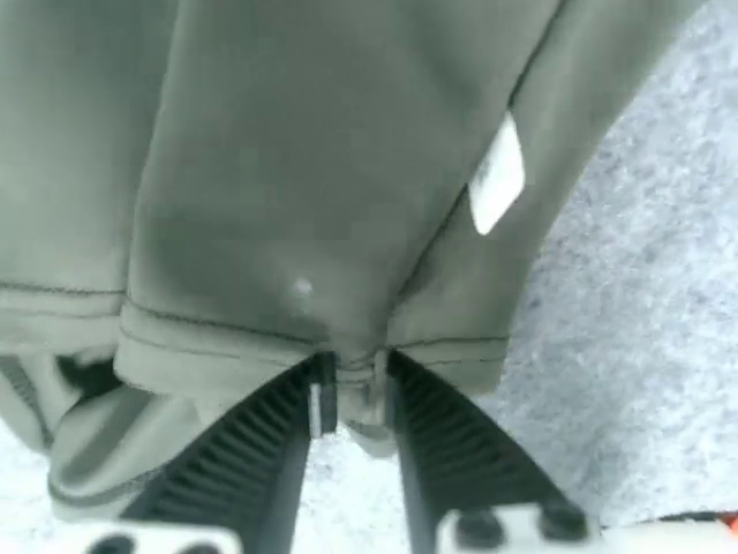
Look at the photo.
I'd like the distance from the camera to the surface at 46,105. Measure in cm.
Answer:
11.9 centimeters
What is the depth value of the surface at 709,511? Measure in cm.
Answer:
20.1 centimeters
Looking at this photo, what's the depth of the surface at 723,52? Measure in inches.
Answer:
4.5 inches
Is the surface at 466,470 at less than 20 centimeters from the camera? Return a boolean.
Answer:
true
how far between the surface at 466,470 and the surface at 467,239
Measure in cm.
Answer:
6.6 centimeters
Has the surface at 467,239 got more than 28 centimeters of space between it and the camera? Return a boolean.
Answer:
false
